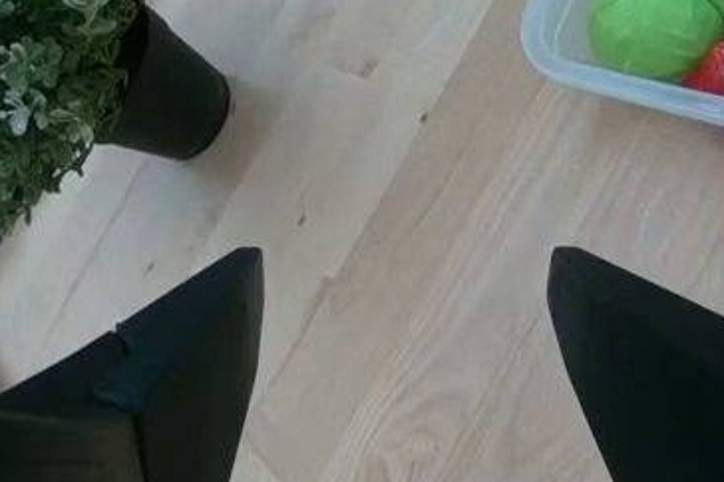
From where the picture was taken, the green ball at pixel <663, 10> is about 228 mm away.
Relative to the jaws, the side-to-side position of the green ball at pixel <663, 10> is 100 mm right.
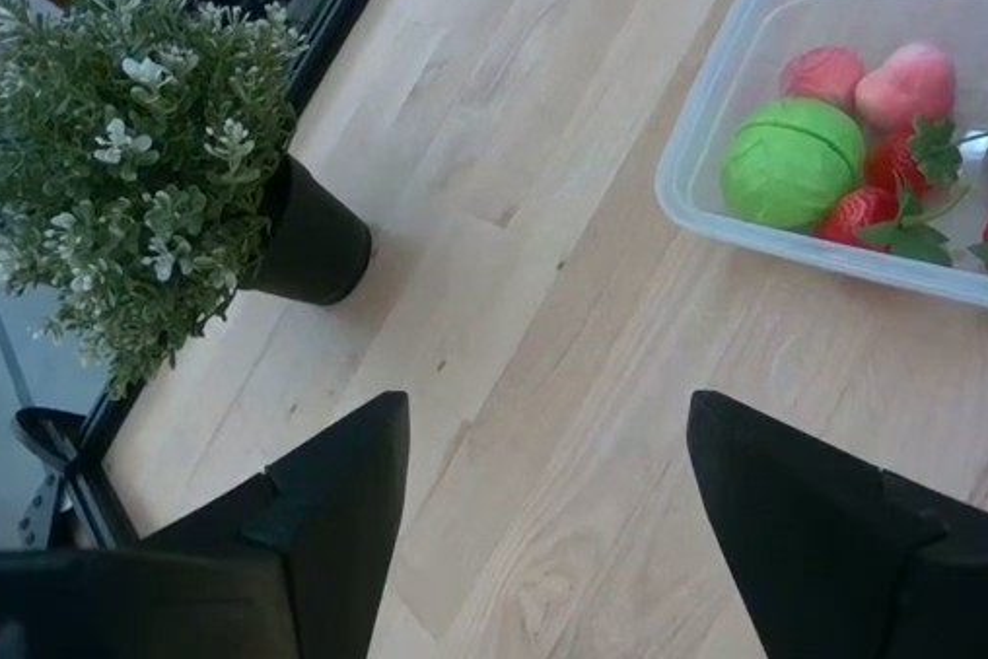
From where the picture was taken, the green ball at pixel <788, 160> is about 231 mm away.
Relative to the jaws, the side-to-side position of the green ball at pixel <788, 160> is 97 mm right.
